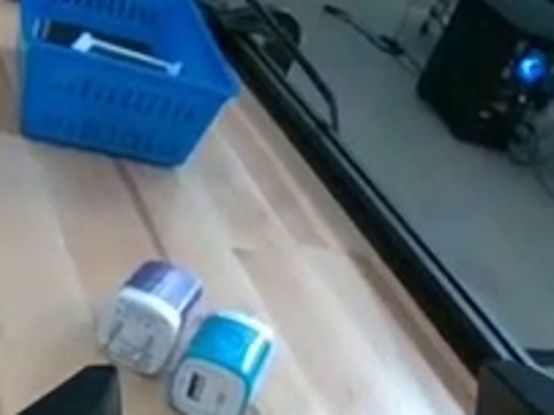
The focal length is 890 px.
**Question:** Which is more close to camera, the point at (165,154) or the point at (500,181)?
**Answer:** The closer one is the point at (165,154).

**Question:** How much distance separates the camera from the point at (6,88)?
**Answer:** I'd say 50.5cm.

**Question:** Where along the depth axis is the point at (75,353), counting from the camera?
**Answer:** I'd estimate 33.3cm.

**Question:** Where along the depth axis is the point at (105,34), counting from the camera?
**Answer:** I'd estimate 56.9cm.

**Question:** Can you tell if the point at (271,391) is more than 20cm away from the camera? (yes/no)
**Answer:** yes

**Question:** In this photo, does the point at (230,238) lie less than 80cm from the point the shot was taken from? (yes/no)
**Answer:** yes

**Question:** Now find how far the point at (500,181) is from the point at (6,88).
**Answer:** They're about 297.8cm apart.

